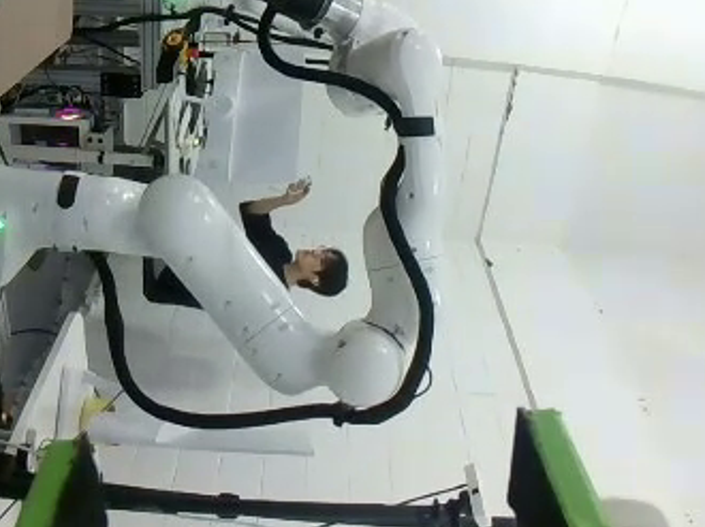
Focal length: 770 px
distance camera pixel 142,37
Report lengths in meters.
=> 2.57 m
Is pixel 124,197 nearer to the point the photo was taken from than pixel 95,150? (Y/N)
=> Y
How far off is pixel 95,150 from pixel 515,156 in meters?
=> 2.82 m
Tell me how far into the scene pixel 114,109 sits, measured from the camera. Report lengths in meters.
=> 2.88 m
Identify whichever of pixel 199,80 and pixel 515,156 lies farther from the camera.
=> Pixel 515,156
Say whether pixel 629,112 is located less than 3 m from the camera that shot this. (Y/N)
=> N
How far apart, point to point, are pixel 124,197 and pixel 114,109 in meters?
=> 2.00 m
